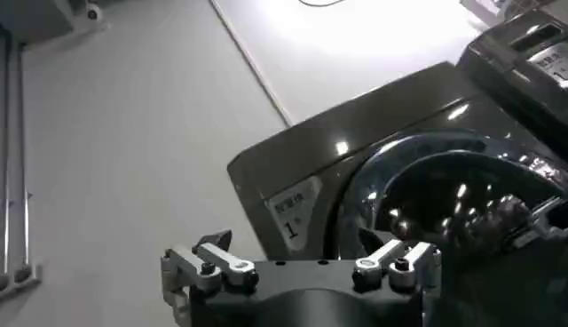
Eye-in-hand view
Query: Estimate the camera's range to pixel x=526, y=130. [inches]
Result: Approximately 25.3 in
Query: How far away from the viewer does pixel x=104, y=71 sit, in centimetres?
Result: Approximately 183.0 cm
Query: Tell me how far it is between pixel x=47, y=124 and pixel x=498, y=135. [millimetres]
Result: Approximately 2100 mm
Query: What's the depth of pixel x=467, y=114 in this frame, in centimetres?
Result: Approximately 67.7 cm
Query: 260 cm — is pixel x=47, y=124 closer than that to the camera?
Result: Yes
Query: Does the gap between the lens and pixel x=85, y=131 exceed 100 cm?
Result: Yes
